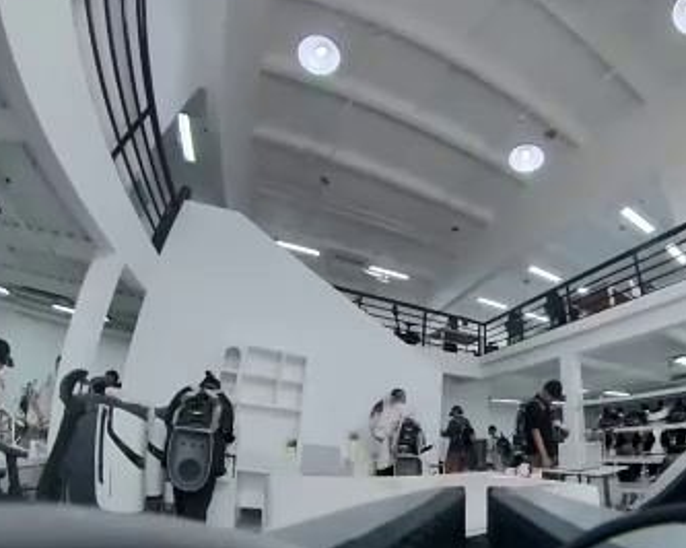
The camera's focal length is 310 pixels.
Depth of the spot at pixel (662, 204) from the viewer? ~12.9 ft
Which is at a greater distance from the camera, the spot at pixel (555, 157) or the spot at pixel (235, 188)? the spot at pixel (235, 188)
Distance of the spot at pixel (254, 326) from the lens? ~12.7 ft
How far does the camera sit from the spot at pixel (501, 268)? ~21.0 ft
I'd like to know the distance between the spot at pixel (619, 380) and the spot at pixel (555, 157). ~17.7 ft
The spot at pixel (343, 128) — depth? ~19.8 ft
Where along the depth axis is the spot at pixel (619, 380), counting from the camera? ~16.2 ft
